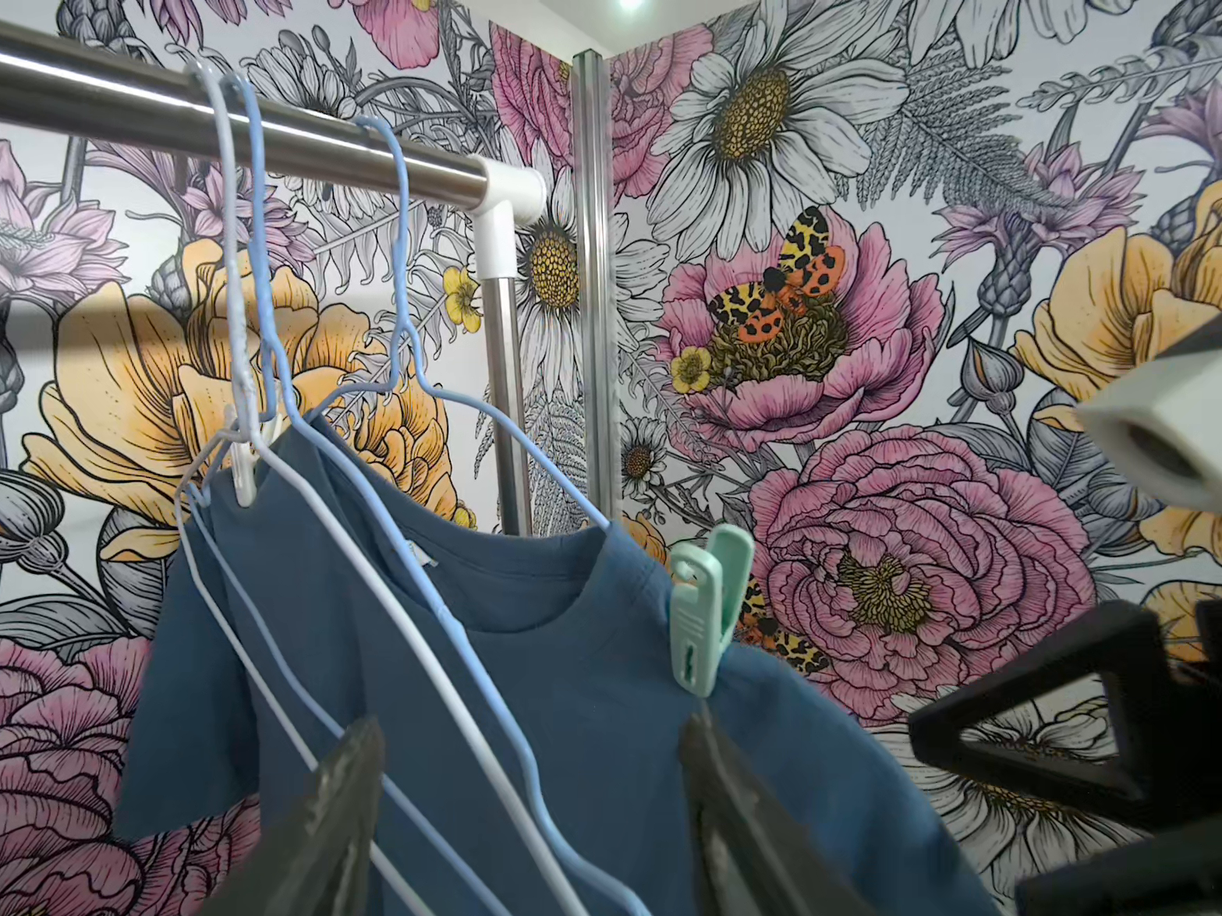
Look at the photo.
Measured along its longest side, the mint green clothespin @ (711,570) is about 0.052 m.
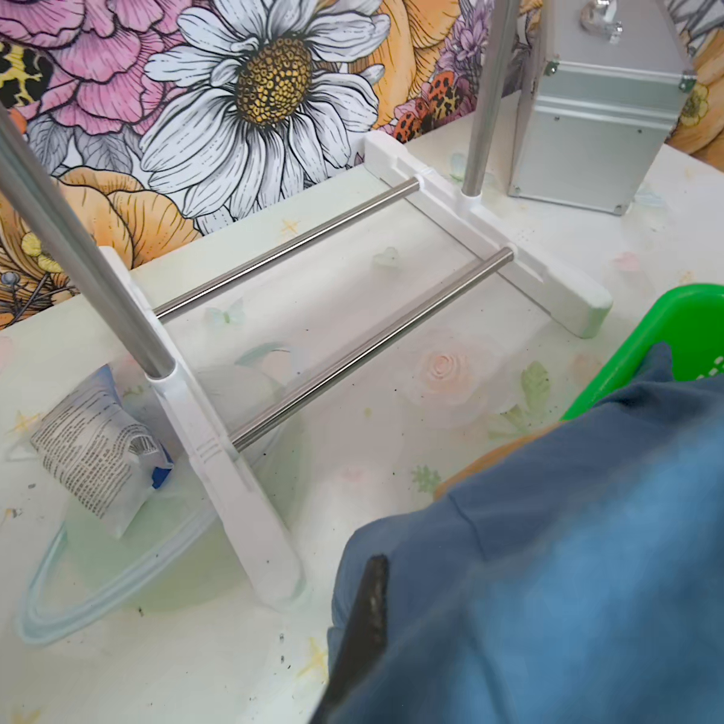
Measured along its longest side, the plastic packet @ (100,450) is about 0.110 m.
